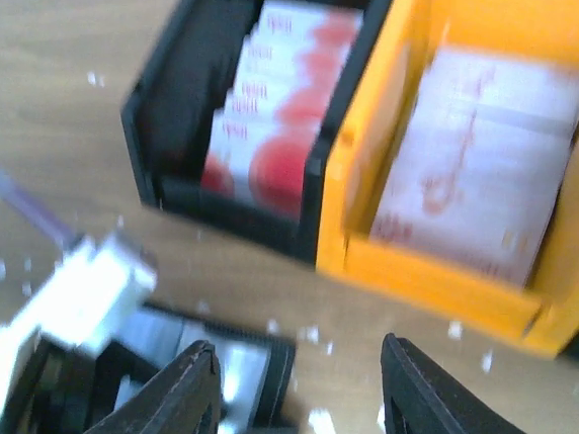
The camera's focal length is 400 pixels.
Input: In this picture, how far from the camera is the surface at (x=267, y=18)?
(A) 604 millimetres
(B) 1297 millimetres
(C) 282 millimetres
Output: (C)
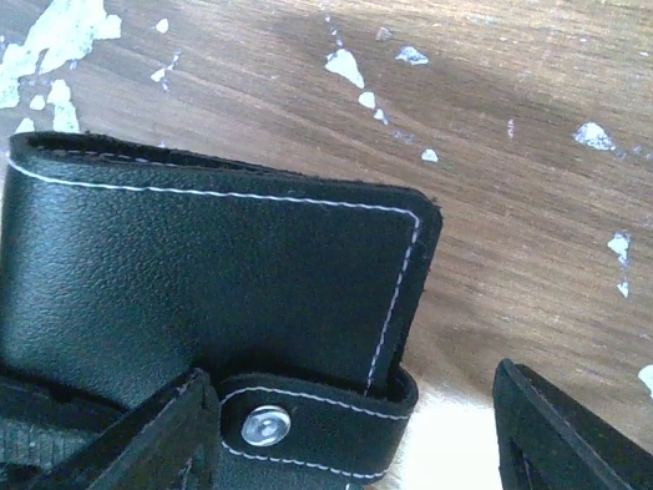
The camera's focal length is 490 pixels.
Input: In this picture, how far from the camera is the surface at (x=585, y=95)?
(A) 415 millimetres
(B) 108 millimetres
(C) 55 millimetres
(D) 212 millimetres
Output: (B)
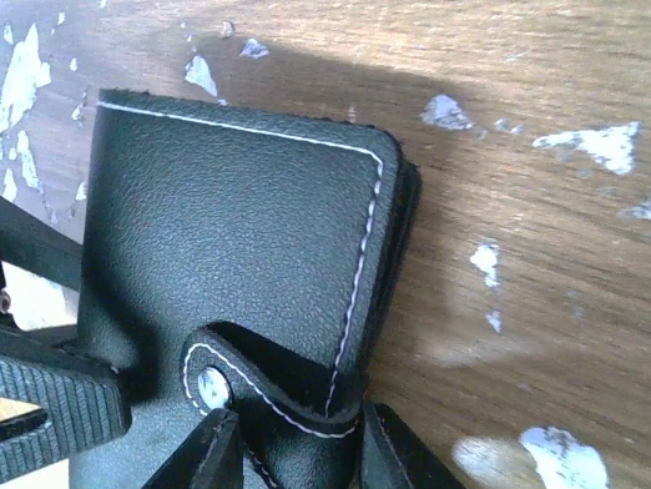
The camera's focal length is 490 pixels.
Input: In this picture, how far from the camera is the surface at (x=31, y=260)?
(A) 61 millimetres
(B) 125 millimetres
Output: (B)
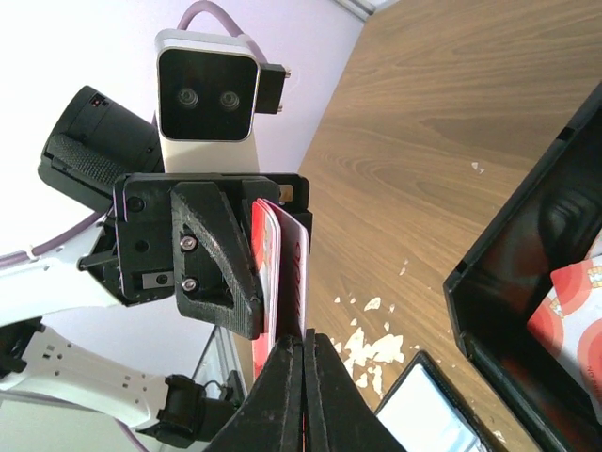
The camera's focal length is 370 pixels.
Input: In this picture, how far from the camera is the surface at (x=340, y=332)?
(A) 1481 millimetres
(B) 238 millimetres
(C) 806 millimetres
(D) 438 millimetres
Output: (D)
